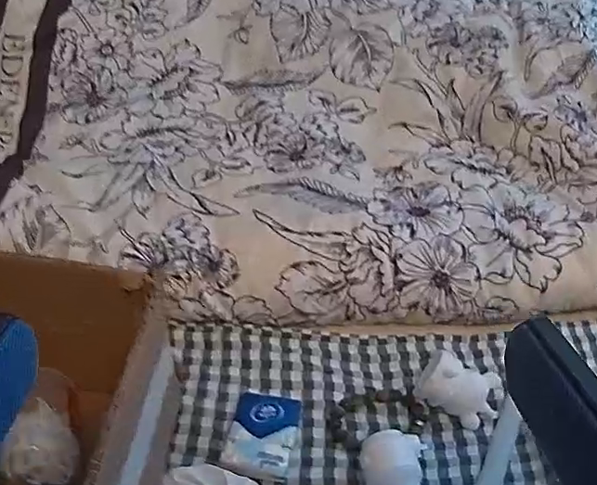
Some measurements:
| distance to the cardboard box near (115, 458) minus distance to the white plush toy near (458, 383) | -0.182 m |
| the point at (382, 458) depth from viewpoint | 0.417 m |
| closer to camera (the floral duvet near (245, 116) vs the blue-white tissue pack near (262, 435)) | the blue-white tissue pack |
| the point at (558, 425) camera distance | 0.092 m |
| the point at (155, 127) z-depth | 0.698 m |
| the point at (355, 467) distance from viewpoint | 0.444 m |
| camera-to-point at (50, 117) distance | 0.707 m |
